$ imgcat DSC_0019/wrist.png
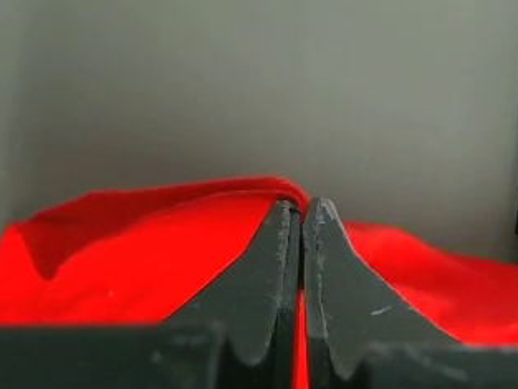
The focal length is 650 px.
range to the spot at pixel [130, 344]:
4 centimeters.
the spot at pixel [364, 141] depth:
41 centimeters.
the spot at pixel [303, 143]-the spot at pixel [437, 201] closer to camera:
The spot at pixel [303, 143].
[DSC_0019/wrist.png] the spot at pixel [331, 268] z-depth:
10 centimeters.
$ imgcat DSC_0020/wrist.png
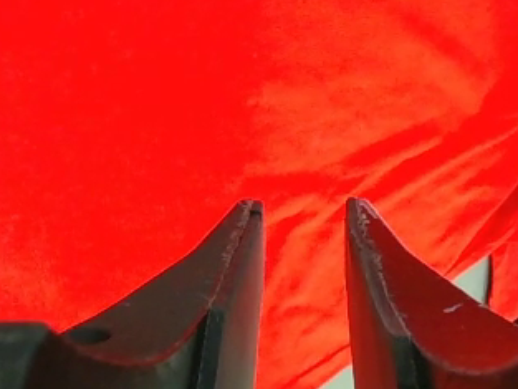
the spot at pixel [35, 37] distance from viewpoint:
21 centimeters.
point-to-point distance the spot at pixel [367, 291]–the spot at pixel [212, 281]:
2 centimeters.
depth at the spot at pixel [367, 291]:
9 centimeters.
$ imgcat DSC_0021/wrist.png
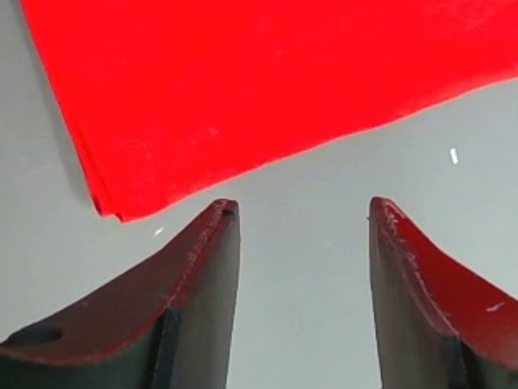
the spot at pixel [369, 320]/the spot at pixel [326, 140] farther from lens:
The spot at pixel [369, 320].
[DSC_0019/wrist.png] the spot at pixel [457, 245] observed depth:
49 centimeters.
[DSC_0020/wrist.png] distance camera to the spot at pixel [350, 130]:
32 centimeters.
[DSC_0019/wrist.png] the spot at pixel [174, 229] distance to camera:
23 centimeters.
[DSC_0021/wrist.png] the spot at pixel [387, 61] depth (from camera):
26 centimeters.
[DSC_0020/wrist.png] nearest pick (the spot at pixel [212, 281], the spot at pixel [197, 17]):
The spot at pixel [212, 281].
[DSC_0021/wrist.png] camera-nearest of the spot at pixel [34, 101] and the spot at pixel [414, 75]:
The spot at pixel [34, 101].
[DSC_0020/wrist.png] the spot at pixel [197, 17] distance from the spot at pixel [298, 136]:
8 centimeters.
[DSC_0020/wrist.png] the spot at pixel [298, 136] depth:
30 centimeters.
